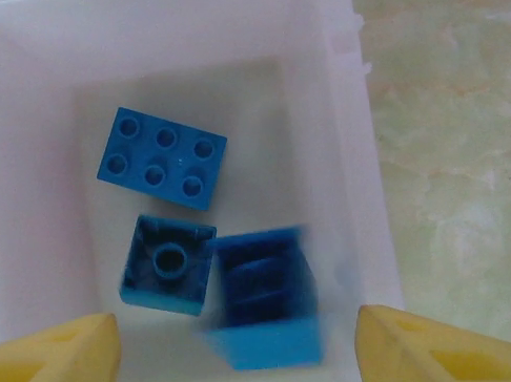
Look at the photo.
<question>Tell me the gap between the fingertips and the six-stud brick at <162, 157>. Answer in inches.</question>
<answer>3.6 inches</answer>
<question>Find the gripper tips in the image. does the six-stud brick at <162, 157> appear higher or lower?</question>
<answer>higher</answer>
